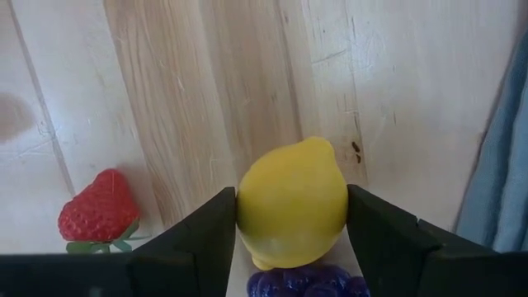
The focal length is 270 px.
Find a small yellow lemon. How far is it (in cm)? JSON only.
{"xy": [292, 202], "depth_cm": 9.1}
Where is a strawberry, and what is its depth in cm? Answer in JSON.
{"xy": [98, 209], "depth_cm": 11.4}
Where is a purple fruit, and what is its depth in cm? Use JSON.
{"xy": [305, 283], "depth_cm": 11.6}
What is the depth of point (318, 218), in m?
0.091
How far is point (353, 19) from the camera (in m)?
0.111
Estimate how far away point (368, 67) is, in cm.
11.4
